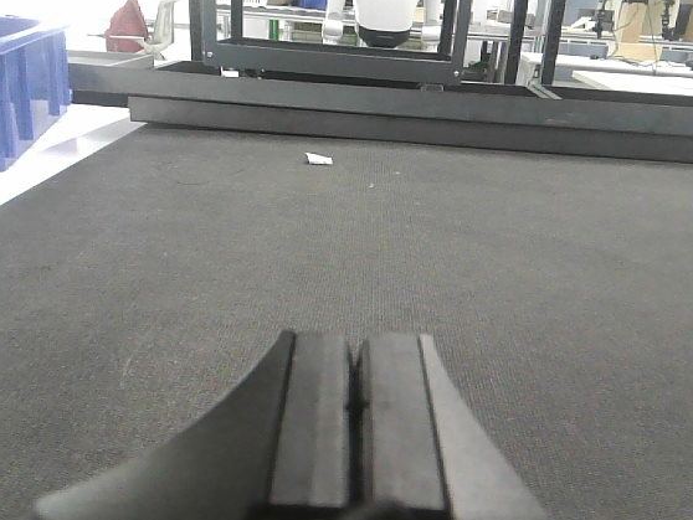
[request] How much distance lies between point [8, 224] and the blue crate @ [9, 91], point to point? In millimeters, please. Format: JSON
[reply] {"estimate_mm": 324}
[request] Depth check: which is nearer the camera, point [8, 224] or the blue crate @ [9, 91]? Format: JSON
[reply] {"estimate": "point [8, 224]"}
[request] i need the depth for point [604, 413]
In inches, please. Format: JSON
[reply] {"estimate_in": 13.7}
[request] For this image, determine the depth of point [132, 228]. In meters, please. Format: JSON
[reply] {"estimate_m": 0.555}
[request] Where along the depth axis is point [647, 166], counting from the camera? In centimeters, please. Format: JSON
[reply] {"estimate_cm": 88.6}
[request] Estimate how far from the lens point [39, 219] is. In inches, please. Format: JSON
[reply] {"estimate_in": 22.3}
